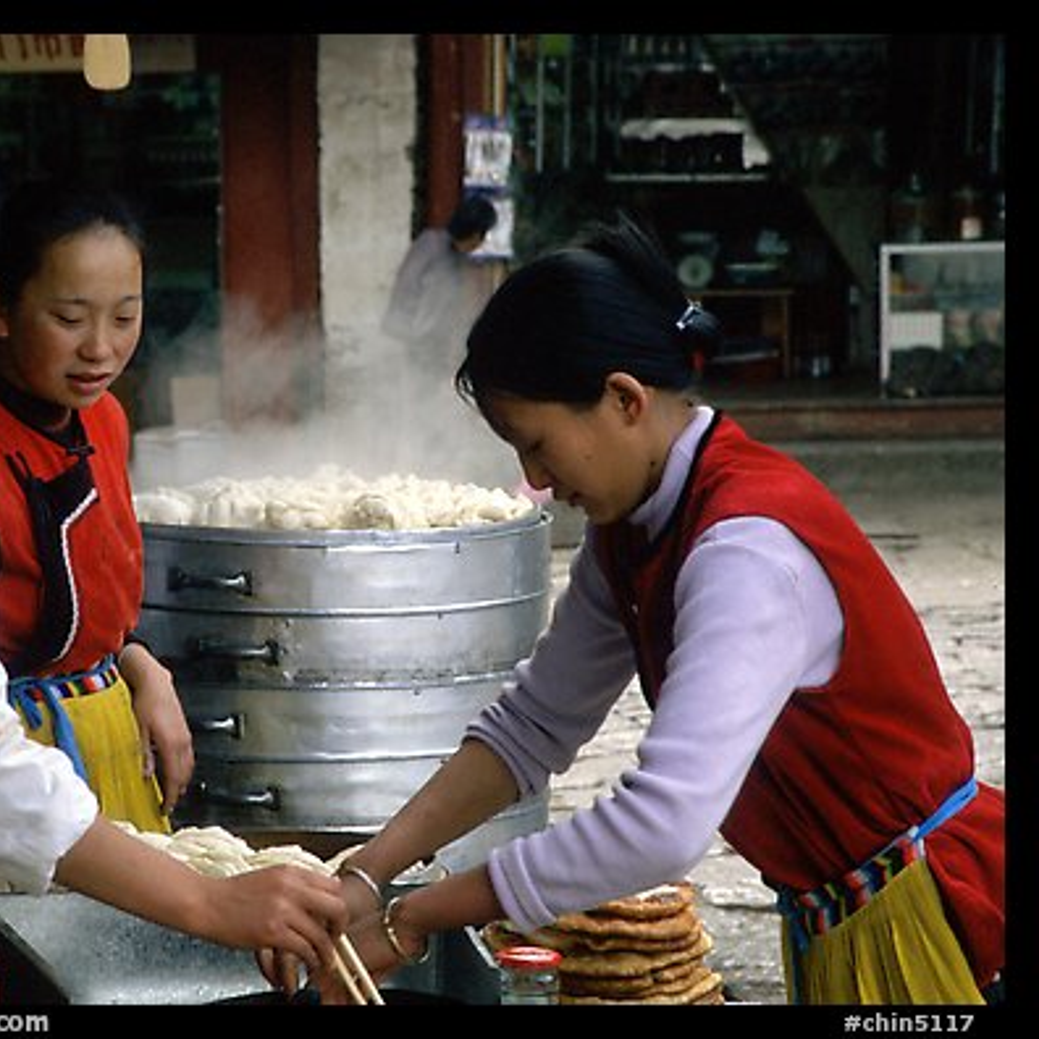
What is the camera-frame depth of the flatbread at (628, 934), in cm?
373.0
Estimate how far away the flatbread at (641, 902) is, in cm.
372.7
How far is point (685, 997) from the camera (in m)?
3.734
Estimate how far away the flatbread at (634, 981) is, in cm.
373.2
